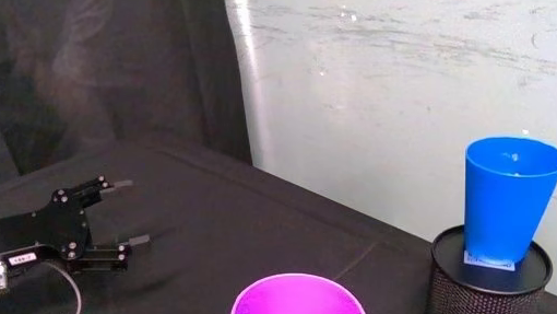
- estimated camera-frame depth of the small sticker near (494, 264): 320 mm
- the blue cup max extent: 91 mm
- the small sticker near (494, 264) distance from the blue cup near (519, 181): 78 mm
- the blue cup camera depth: 271 mm
